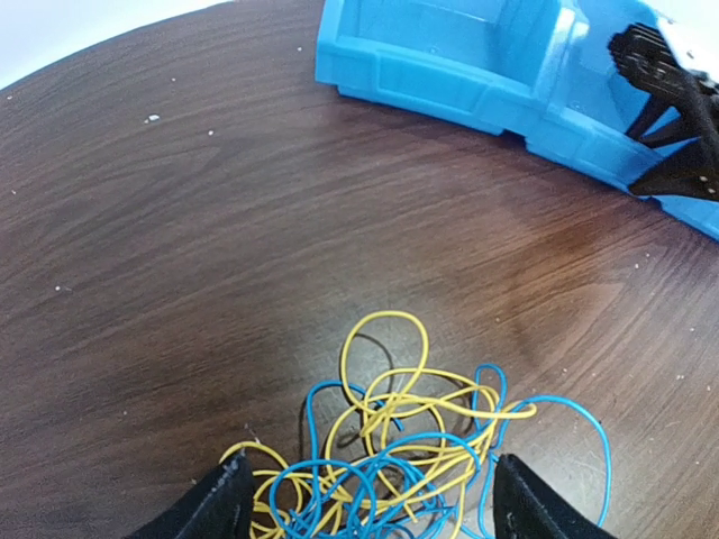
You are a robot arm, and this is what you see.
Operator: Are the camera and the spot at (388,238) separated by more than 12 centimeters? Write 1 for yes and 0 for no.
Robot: 1
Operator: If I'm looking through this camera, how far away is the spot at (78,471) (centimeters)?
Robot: Approx. 13.8 centimeters.
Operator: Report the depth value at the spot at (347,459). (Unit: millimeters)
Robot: Approx. 165 millimeters.
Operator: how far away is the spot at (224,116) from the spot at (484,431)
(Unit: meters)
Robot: Approx. 0.263 meters.
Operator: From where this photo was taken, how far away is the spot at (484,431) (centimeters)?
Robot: Approx. 17.5 centimeters.
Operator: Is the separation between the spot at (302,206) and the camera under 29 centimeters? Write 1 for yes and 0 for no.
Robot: 1
